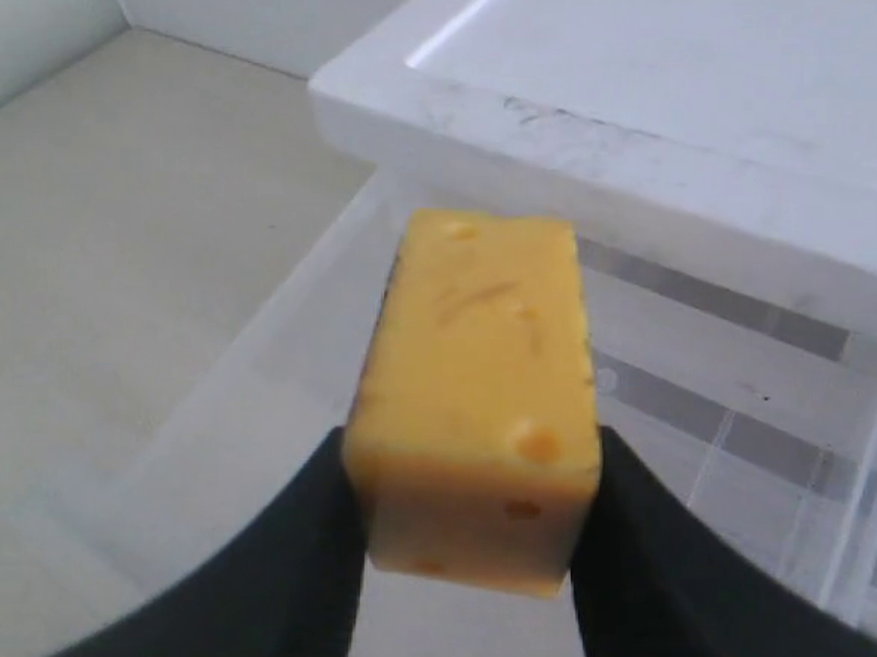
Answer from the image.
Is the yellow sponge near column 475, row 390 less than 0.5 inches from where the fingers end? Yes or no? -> no
